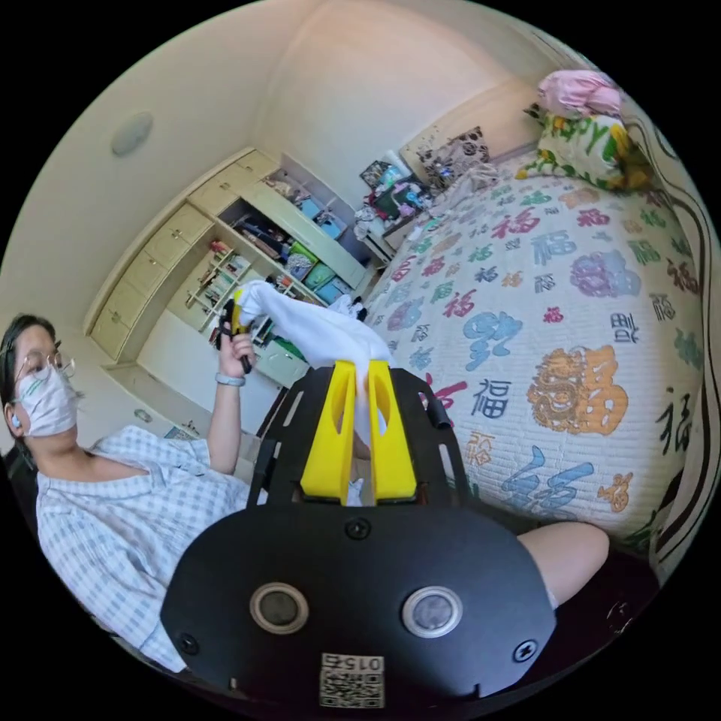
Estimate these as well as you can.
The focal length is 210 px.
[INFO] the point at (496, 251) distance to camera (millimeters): 623
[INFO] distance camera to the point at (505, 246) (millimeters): 589
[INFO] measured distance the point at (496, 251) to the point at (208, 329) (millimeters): 3437
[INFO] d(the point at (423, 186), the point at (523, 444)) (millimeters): 2493
